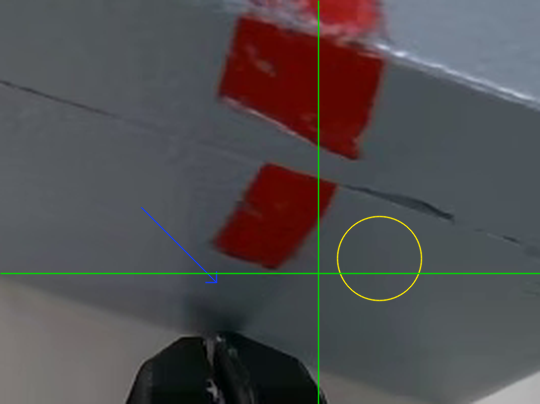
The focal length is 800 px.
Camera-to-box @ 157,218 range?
7.5 cm
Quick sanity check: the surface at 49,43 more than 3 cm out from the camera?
yep
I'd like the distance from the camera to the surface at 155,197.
7.1 cm
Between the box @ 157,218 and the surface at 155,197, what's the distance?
0.4 cm
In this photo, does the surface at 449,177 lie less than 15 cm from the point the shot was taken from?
yep
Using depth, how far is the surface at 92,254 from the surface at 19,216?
0.9 cm
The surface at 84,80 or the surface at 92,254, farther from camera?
the surface at 92,254
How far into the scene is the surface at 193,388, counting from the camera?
7.8 cm
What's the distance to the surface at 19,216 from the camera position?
8.0 cm
